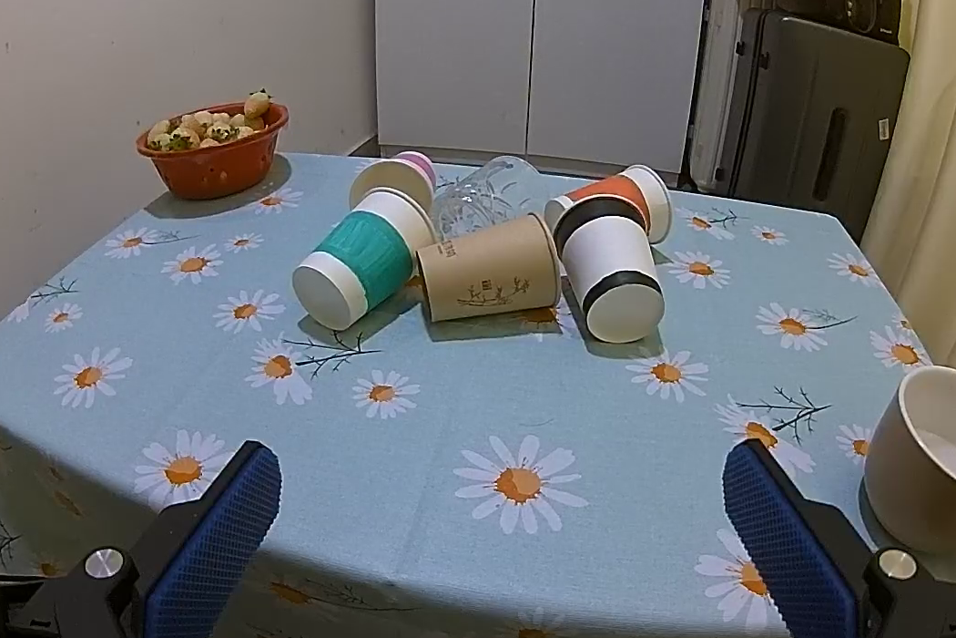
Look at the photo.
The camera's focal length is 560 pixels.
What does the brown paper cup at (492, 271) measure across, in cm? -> 5.7 cm
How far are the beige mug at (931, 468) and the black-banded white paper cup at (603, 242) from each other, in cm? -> 25.4 cm
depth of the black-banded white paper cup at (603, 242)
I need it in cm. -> 37.8 cm
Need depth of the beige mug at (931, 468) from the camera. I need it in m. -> 0.196 m
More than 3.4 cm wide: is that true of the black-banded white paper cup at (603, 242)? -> Yes
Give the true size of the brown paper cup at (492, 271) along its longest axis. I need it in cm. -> 8.8 cm
